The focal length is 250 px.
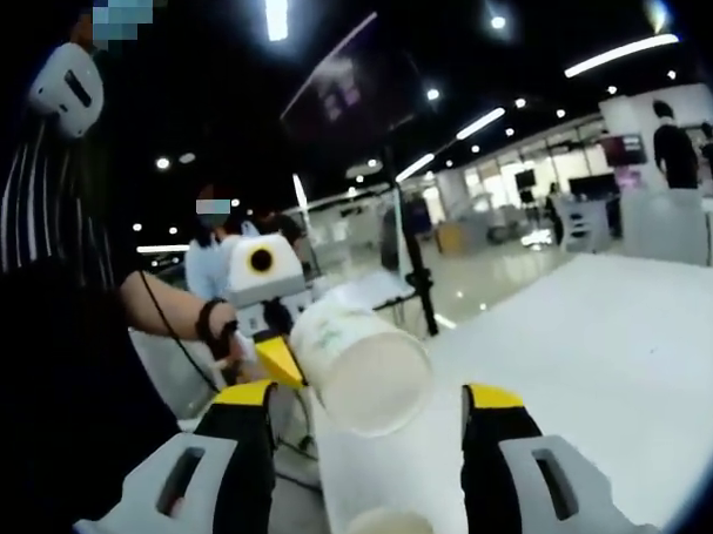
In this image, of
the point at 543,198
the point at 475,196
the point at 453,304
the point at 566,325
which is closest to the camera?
the point at 566,325

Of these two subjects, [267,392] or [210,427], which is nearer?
[210,427]

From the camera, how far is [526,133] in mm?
3742

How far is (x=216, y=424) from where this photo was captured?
0.064 metres

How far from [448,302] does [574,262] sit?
2372 mm

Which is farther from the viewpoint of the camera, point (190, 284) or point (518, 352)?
point (190, 284)

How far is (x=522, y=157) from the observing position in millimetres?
3976

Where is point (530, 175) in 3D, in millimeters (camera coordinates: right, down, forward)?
(3031, -1656, 3398)

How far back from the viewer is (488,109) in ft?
10.579

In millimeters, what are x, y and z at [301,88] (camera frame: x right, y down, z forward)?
(-190, -600, 666)

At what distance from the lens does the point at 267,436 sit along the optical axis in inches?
2.71

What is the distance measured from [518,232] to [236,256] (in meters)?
5.230

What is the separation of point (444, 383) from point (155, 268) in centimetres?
547.6

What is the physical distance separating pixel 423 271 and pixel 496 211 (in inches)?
184.33

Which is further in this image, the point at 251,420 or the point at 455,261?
the point at 455,261

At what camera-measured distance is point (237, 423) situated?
0.068 m

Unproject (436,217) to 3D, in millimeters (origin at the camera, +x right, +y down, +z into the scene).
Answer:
(1715, -1076, 5128)

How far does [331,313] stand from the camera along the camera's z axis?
5.27 inches

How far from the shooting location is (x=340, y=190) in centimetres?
567.2

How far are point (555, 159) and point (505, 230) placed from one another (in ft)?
6.466

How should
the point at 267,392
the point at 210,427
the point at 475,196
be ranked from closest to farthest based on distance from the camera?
the point at 210,427, the point at 267,392, the point at 475,196

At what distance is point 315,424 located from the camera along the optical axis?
409mm

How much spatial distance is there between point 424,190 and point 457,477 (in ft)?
18.262
